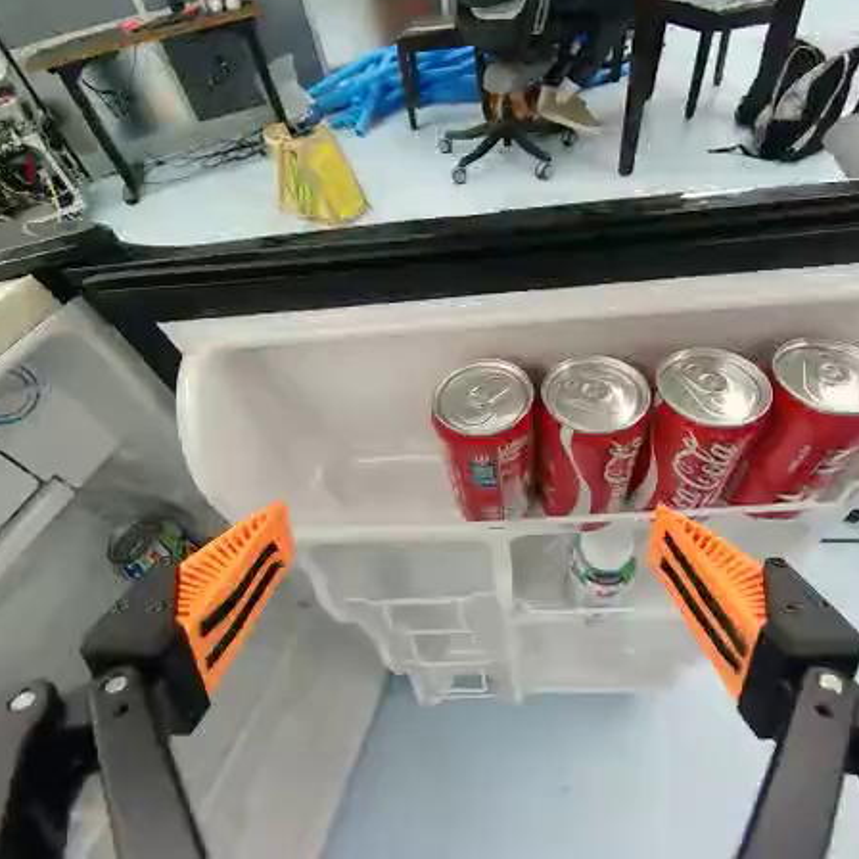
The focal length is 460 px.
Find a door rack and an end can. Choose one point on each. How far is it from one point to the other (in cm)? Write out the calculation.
Door rack: at (338, 455), depth ≈ 33.3 cm
End can: at (486, 443), depth ≈ 22.8 cm
Gap in the image plane ≈ 10.5 cm
Depth gap = 33.3 - 22.8 = 10.5 cm
Total distance = √(gap in the image plane² + depth gap²) = √(10.5² + 10.5²) = 14.8 cm
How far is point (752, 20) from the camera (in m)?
2.009
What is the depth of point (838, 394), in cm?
21.7
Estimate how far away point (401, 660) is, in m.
0.545
